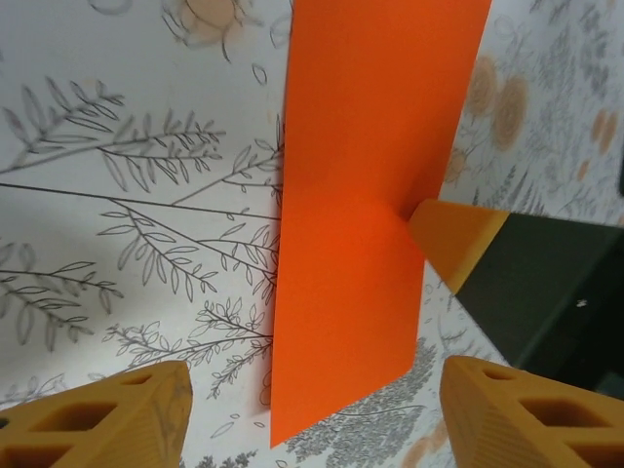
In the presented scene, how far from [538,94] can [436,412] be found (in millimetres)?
226

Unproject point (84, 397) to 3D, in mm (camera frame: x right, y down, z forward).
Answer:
(-43, 31, 73)

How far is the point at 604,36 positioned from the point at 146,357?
355mm

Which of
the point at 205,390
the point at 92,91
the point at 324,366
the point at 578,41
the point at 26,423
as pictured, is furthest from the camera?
the point at 578,41

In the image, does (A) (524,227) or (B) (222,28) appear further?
(A) (524,227)

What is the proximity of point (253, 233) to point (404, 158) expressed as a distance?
7.5 cm

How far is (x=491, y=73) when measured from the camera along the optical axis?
19.0 centimetres

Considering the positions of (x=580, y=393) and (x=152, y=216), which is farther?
(x=152, y=216)

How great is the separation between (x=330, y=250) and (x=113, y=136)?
8.6cm

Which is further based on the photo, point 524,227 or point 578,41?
point 578,41

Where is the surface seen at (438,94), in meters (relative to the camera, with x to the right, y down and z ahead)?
(0.056, -0.060, 0.163)

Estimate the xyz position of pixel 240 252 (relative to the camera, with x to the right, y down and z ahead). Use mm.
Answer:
(-22, 6, 124)

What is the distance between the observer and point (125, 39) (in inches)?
3.38

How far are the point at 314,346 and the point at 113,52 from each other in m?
0.125

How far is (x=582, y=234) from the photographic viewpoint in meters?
0.126

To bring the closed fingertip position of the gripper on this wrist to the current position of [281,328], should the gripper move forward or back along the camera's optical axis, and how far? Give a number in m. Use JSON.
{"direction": "forward", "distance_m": 0.052}

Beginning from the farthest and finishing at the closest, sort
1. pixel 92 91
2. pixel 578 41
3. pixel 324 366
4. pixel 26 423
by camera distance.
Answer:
pixel 578 41
pixel 324 366
pixel 92 91
pixel 26 423

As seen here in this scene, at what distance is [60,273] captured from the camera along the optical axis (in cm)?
9.2

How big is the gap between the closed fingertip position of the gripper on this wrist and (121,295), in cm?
5.6

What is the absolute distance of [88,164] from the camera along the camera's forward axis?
0.290ft

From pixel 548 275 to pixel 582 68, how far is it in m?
0.218

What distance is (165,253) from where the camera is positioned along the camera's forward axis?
10.7cm

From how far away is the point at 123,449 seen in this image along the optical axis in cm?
6.4

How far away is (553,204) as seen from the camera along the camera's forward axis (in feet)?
1.020

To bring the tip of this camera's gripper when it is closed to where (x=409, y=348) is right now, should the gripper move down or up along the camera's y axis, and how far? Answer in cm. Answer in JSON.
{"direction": "down", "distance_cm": 3.0}

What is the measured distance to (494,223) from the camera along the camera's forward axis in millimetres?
135

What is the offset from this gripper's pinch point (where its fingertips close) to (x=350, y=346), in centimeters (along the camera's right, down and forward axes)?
(1.8, 1.7, 8.4)
